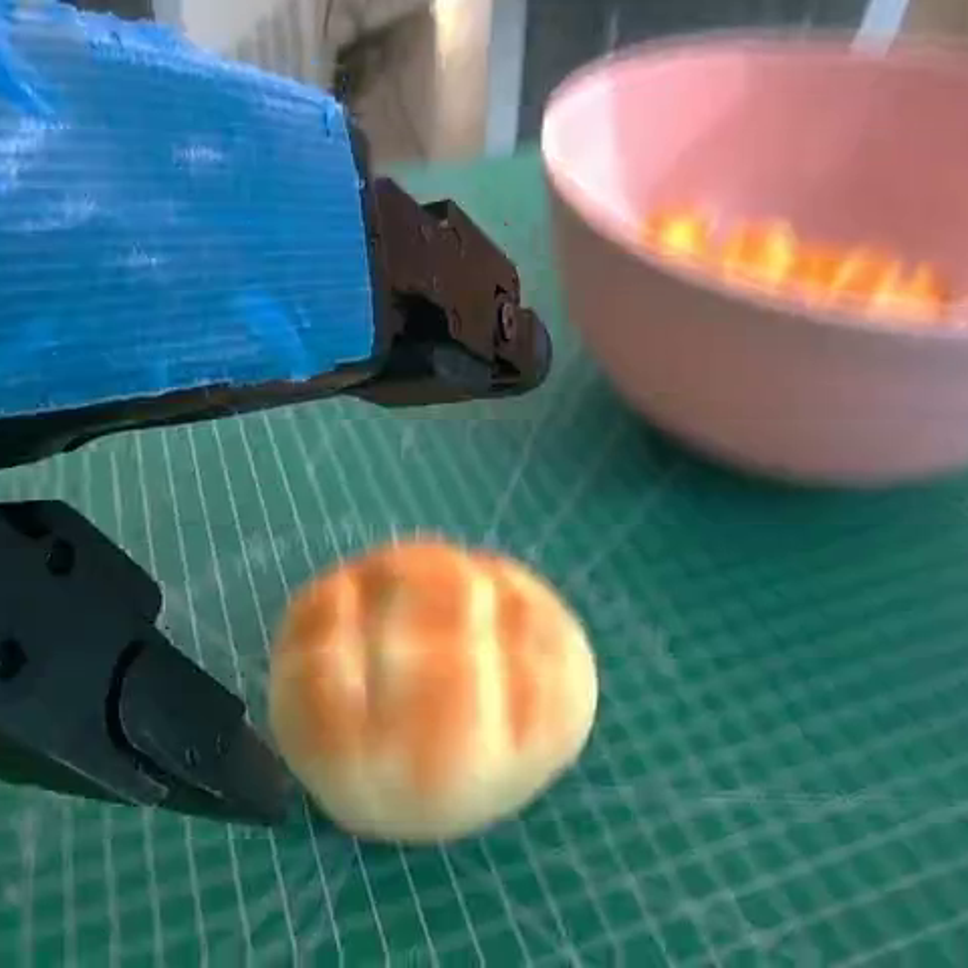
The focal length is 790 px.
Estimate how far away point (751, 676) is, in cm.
22.1
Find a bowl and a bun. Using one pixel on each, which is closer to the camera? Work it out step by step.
Bowl: at (888, 150), depth ≈ 29.6 cm
Bun: at (436, 680), depth ≈ 17.4 cm
Compare the depths: 17.4 < 29.6
Closer to the camera: bun
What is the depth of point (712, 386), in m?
0.216
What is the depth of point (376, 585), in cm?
19.6
